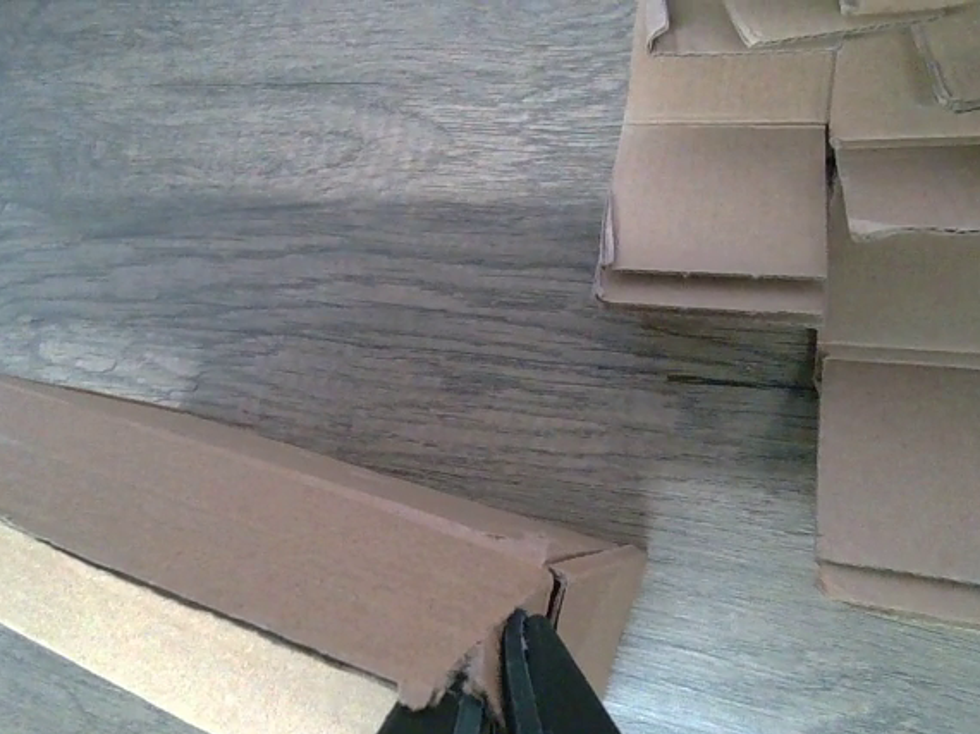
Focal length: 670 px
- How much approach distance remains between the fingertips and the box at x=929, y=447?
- About 6.7cm, forward only.
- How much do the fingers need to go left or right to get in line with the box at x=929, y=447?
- Roughly 10.1cm to the right.
